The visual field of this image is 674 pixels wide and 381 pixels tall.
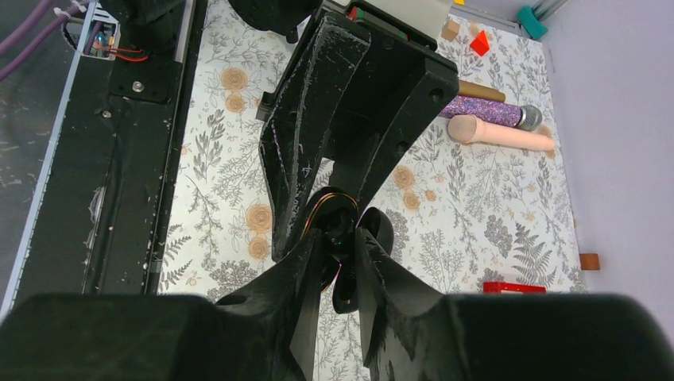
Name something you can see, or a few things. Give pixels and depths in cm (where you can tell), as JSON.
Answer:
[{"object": "glittery purple cylinder", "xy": [488, 111], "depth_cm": 61.7}, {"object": "black case", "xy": [334, 203], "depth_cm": 16.2}, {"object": "pink cylinder", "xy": [501, 133], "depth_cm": 61.5}, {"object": "black earbud", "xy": [343, 244], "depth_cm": 15.6}, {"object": "red box", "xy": [512, 286]}]

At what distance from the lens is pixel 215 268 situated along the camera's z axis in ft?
1.434

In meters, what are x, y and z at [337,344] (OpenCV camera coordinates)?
(-0.004, 0.201, 0.458)

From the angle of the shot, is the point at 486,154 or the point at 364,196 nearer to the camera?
the point at 364,196

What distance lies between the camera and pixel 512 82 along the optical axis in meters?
0.711

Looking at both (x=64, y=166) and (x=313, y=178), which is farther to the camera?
(x=64, y=166)

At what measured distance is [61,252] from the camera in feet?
1.267

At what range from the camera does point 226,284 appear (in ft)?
1.431

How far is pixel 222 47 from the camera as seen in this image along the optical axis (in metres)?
0.523

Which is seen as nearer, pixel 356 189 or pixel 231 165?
pixel 356 189

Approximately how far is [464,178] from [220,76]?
43.3cm

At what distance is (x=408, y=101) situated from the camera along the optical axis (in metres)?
0.167

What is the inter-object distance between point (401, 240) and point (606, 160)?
1.425 ft

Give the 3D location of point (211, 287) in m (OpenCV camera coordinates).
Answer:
(-0.162, 0.117, 0.429)

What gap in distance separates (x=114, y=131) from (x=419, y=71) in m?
0.429

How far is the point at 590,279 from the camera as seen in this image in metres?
0.633

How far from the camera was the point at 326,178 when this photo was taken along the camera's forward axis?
0.518 m

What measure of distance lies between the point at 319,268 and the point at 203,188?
375mm
